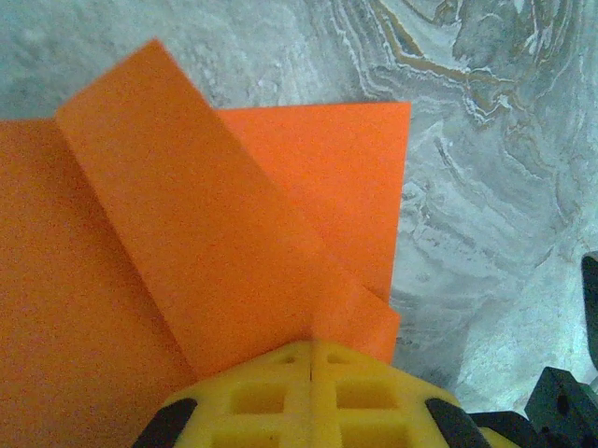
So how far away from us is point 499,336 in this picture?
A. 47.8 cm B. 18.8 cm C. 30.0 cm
B

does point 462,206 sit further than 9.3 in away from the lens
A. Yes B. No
B

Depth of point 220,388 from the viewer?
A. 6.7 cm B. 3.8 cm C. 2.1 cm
A

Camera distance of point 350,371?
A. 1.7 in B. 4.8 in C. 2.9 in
C

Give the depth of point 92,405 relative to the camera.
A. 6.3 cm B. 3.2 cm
A

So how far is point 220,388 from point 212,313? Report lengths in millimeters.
14 mm.

